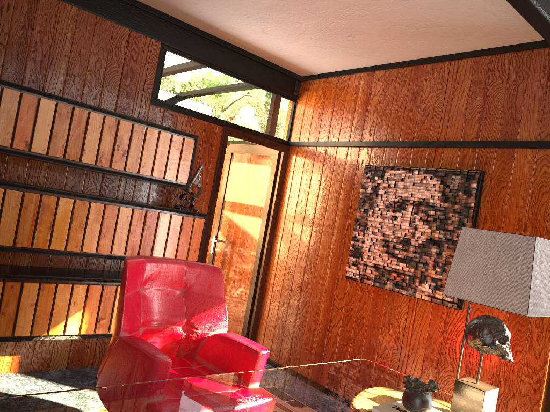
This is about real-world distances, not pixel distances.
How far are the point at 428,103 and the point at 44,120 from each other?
8.13 feet

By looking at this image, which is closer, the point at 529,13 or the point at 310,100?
the point at 529,13

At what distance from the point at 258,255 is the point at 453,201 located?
6.28 ft

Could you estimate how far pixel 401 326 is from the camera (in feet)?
10.6

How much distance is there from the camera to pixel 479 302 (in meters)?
1.73

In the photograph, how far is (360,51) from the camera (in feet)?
11.5

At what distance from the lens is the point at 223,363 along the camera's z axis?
2.33 metres

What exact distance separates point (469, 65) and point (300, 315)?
7.46 ft

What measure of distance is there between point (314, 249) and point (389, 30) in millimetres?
1778

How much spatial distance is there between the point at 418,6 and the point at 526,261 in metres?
1.66

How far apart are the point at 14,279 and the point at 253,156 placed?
242 cm

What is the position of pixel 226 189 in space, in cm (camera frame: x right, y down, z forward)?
(-48, -17, 474)

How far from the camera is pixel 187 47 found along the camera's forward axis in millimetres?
3595

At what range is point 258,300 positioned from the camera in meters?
4.30

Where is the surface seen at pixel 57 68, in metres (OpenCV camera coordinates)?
(-1.38, -0.87, 3.02)

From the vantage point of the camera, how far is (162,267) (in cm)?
246

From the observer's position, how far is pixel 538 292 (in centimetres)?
167

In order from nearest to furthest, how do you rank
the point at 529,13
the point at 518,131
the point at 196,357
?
the point at 529,13 < the point at 196,357 < the point at 518,131

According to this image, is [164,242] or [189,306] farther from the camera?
[164,242]

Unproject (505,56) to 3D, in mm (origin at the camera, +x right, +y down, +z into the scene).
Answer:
(1441, -936, 2981)

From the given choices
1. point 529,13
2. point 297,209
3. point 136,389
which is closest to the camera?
point 136,389

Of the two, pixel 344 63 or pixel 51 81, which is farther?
pixel 344 63

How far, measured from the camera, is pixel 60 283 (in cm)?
289
